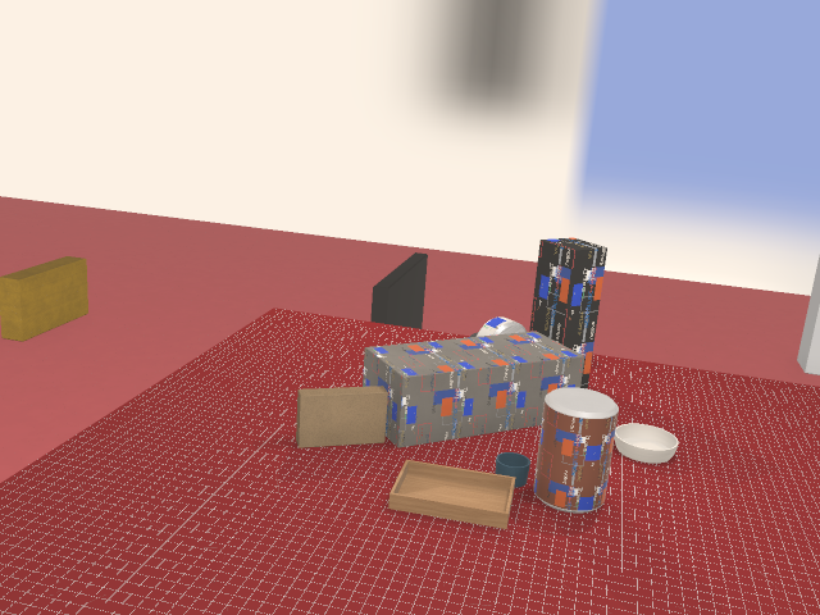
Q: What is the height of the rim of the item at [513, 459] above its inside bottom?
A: Approx. 0.8 inches.
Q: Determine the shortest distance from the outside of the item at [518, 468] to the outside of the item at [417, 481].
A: Approx. 0.3 inches.
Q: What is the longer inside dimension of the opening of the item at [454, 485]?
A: Approx. 4.4 inches.
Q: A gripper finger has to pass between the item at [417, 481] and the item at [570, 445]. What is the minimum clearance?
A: Approx. 0.8 inches.
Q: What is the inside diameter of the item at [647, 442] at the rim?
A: Approx. 2.8 inches.
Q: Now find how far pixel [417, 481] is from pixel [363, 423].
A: Approx. 4.3 inches.
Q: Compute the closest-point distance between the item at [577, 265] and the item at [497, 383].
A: Approx. 0.9 inches.
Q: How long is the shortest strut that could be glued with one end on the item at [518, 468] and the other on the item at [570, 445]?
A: Approx. 0.4 inches.
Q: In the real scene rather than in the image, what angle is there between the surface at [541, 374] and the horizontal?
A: Approx. 90 degrees.
